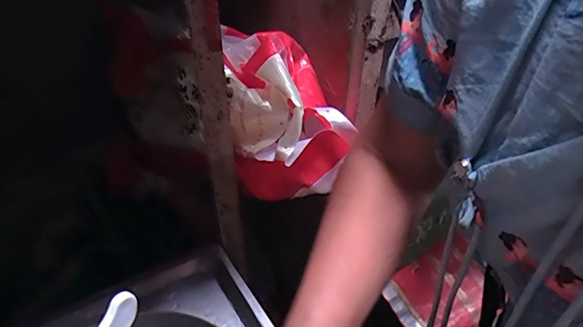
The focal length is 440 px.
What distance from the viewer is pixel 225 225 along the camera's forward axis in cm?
50.6

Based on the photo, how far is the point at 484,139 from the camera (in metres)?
0.260

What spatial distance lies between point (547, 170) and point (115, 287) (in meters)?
0.437

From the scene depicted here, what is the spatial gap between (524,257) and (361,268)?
118 mm

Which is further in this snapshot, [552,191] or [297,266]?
[297,266]

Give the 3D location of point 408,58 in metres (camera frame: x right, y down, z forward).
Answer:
(0.081, -0.073, 0.307)

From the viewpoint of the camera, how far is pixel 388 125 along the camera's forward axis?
351 millimetres

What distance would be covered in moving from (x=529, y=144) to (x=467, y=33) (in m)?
0.073

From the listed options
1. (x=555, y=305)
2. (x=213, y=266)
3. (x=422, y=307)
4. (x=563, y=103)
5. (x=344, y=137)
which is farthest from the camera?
(x=422, y=307)

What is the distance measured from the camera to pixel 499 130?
0.251m

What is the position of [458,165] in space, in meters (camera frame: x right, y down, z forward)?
(0.102, 0.001, 0.272)

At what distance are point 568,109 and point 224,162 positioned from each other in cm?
32.3

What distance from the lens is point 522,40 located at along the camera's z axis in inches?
8.81

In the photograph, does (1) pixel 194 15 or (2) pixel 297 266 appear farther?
(2) pixel 297 266

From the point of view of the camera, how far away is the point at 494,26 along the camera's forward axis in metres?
0.239

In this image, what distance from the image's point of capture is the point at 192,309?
1.509 feet

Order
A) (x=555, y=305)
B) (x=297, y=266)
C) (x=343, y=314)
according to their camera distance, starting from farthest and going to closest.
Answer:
(x=297, y=266), (x=343, y=314), (x=555, y=305)

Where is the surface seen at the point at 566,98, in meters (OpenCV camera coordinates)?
(0.127, -0.030, 0.204)

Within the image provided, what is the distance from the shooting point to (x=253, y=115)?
459 mm

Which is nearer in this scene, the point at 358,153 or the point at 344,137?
the point at 358,153

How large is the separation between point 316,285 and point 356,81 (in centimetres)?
22.2

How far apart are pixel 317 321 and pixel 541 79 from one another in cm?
21.3

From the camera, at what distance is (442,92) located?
295 mm
